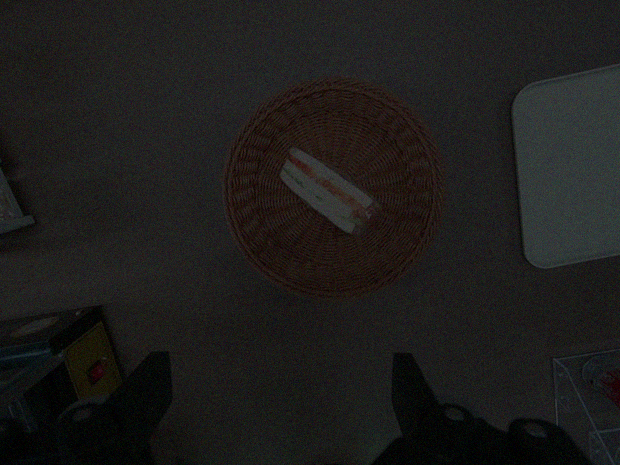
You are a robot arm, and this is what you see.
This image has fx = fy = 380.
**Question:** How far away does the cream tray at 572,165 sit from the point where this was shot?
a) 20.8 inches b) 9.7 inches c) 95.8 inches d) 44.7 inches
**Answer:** a) 20.8 inches

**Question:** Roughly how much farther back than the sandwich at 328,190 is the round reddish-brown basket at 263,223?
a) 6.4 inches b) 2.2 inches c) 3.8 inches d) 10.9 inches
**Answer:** c) 3.8 inches

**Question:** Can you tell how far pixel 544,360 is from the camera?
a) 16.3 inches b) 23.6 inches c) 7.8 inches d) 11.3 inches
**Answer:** b) 23.6 inches

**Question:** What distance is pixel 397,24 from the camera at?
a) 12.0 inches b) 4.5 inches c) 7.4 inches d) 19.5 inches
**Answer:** d) 19.5 inches

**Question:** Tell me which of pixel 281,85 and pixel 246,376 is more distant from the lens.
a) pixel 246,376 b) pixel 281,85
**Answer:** a) pixel 246,376

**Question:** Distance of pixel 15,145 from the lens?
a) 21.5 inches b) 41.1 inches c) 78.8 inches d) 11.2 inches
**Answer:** a) 21.5 inches

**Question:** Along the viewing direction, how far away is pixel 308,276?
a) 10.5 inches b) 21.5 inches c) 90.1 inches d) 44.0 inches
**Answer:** b) 21.5 inches

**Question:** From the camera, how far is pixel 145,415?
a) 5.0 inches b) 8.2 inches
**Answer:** a) 5.0 inches

